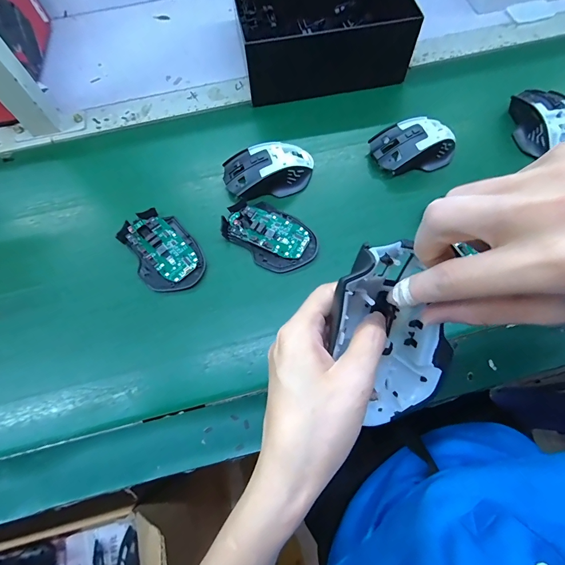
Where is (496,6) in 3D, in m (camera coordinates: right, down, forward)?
(0.352, -0.453, 0.540)

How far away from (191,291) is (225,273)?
0.141 ft

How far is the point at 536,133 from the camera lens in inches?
16.33

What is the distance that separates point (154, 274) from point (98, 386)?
0.13 meters

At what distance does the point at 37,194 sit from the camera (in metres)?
0.43

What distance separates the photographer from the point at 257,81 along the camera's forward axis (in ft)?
1.44

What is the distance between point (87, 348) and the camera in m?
0.36

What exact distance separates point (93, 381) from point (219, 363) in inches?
5.19

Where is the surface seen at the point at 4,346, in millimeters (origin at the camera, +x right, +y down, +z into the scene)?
(-301, 69, 356)

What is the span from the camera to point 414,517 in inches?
10.07

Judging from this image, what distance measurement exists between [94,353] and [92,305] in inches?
2.21

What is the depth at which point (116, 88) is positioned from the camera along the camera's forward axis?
506 millimetres

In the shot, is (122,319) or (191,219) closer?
(122,319)

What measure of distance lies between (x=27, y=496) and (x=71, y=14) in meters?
0.73

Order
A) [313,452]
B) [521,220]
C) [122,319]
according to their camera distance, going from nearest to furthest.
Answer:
[521,220] < [313,452] < [122,319]

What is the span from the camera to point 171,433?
0.32 m

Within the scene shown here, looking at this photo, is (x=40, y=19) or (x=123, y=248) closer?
(x=123, y=248)

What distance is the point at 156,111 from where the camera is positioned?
0.48 m

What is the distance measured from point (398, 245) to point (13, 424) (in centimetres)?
39.5

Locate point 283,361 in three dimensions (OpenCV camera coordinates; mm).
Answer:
(1, 44, 184)

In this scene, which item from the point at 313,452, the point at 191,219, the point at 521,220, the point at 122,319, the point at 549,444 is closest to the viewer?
the point at 521,220

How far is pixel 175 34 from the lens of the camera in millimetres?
552
